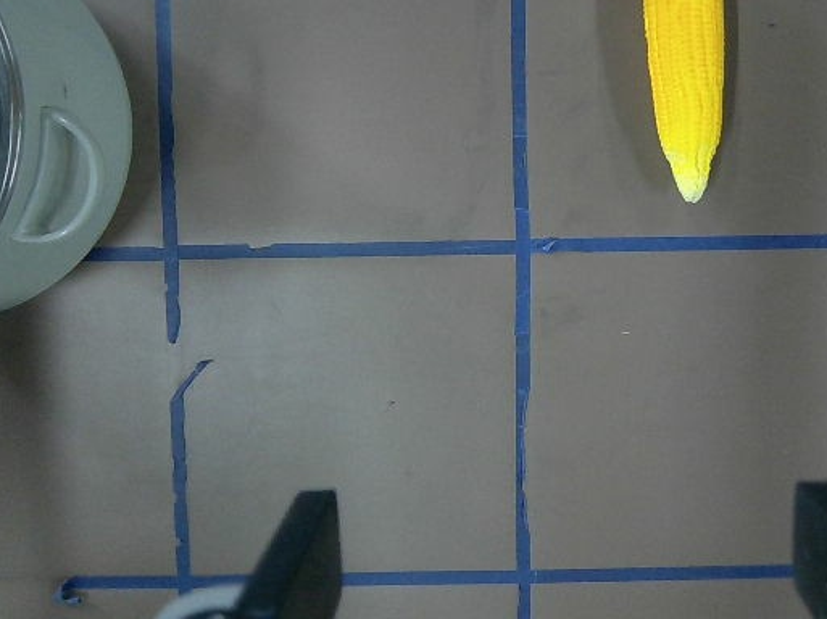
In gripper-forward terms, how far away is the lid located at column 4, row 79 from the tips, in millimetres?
Approximately 227mm.
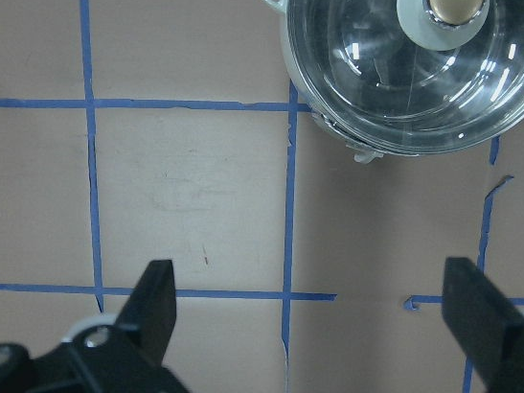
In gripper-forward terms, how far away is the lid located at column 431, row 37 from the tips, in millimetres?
Approximately 199mm.
